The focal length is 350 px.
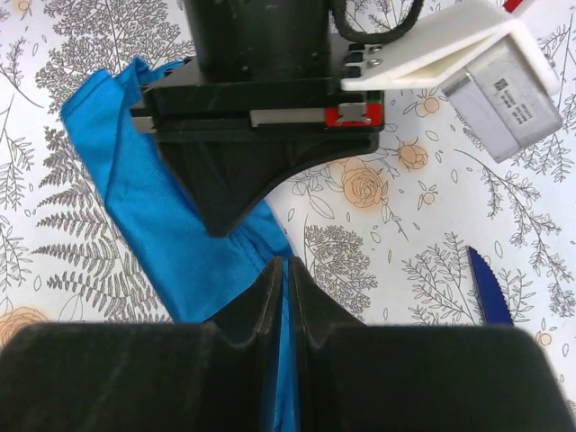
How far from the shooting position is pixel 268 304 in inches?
3.64

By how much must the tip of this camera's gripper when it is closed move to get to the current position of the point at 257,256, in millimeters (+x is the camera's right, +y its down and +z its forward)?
(-18, 4, 75)

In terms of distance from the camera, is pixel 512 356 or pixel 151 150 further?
pixel 151 150

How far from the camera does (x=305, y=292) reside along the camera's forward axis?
0.332 feet

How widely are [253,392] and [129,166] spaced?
19.5 cm

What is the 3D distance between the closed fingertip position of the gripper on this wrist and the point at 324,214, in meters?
0.088

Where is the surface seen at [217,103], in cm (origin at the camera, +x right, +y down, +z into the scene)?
(-2.6, -4.3, 13.0)

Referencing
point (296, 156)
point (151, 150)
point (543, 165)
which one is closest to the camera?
point (296, 156)

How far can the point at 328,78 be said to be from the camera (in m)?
0.117

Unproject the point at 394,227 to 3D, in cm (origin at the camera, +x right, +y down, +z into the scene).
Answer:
(6.9, 0.5, 23.1)

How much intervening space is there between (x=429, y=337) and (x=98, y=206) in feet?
0.788

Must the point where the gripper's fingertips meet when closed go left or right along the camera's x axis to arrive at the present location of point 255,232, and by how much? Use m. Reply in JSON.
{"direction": "left", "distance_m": 0.020}

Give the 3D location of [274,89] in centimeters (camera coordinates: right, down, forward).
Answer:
(-0.5, -4.5, 12.2)

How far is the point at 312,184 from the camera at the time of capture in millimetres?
233

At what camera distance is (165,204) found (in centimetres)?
21.9

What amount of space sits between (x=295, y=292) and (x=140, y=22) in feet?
0.768

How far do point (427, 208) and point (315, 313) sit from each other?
0.564ft

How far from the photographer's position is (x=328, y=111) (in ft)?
0.413

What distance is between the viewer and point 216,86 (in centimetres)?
12.5

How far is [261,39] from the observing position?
0.122 m

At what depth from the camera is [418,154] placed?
0.235 meters

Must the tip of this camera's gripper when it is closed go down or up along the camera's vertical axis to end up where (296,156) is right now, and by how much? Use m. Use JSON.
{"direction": "up", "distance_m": 0.047}

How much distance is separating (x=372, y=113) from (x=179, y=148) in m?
0.093

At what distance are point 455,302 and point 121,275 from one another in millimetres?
216

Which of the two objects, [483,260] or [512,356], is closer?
[512,356]

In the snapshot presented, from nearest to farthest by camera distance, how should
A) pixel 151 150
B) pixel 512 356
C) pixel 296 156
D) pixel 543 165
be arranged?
pixel 512 356, pixel 296 156, pixel 151 150, pixel 543 165

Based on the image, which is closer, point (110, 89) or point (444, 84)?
point (444, 84)
